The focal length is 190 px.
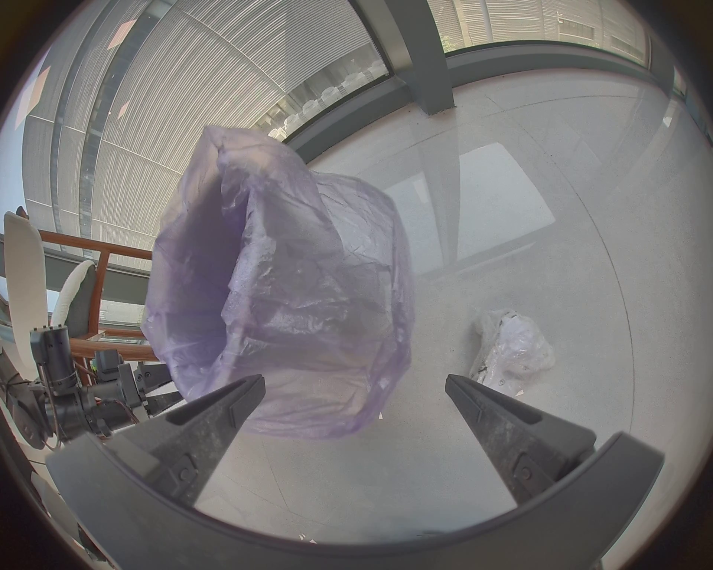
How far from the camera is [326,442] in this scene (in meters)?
0.302

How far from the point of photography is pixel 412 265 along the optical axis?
0.285m
